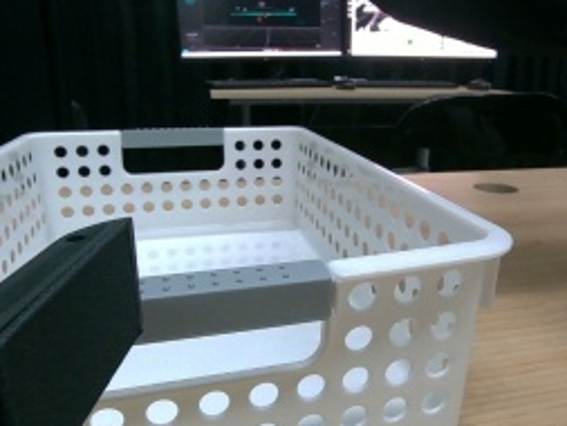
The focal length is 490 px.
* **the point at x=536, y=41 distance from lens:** 20 centimetres
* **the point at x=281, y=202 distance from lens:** 42 centimetres
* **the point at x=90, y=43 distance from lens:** 188 centimetres
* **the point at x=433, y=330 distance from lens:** 16 centimetres
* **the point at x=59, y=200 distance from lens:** 38 centimetres
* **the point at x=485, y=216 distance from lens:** 44 centimetres
